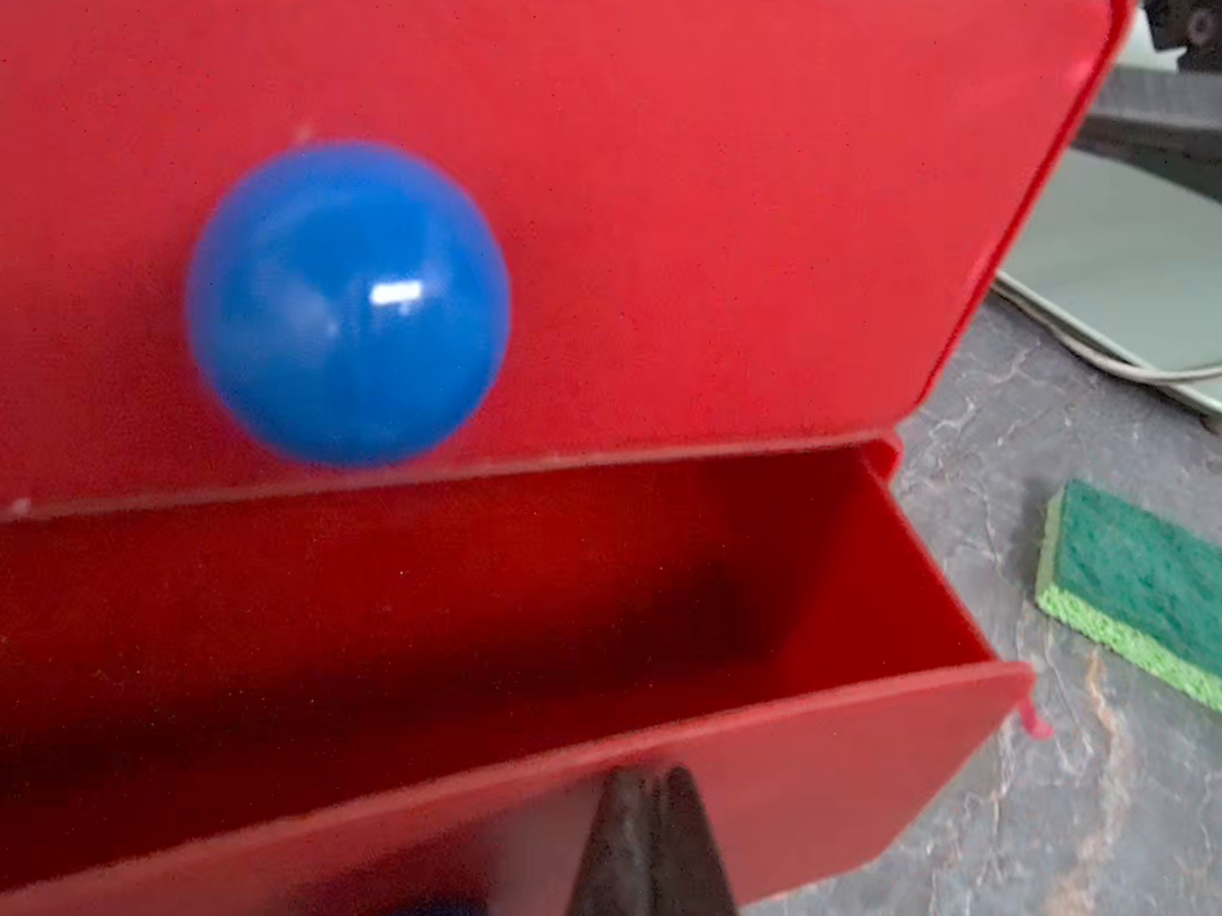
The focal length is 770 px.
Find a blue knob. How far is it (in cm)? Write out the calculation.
Position in the image: (351, 271)
Edges: (186, 305), (509, 305)
Size in pixels = 509 − 186 = 323 px
True size ≈ 2.8 cm
Distance = focal length × true size / size in pixels = 770 × 2.8 / 323 = 6.7 cm
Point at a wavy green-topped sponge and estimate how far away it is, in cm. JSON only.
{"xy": [1204, 619], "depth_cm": 29.9}
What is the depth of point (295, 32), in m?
0.066
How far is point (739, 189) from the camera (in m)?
0.087
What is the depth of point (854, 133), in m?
0.089
